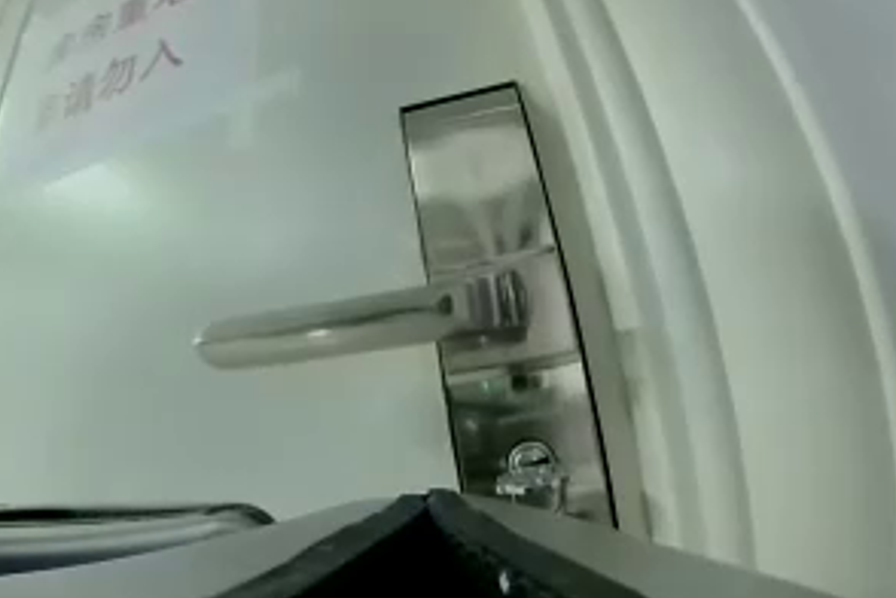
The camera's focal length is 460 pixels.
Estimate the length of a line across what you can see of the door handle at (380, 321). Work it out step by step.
Actual size ≈ 12.9 cm
Endpoints: (200, 351), (525, 297)
Size in the image = √((525 − 200)² + (351 − 297)²) = 329 px
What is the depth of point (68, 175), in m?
0.321
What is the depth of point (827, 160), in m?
0.154
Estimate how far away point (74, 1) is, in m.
0.393
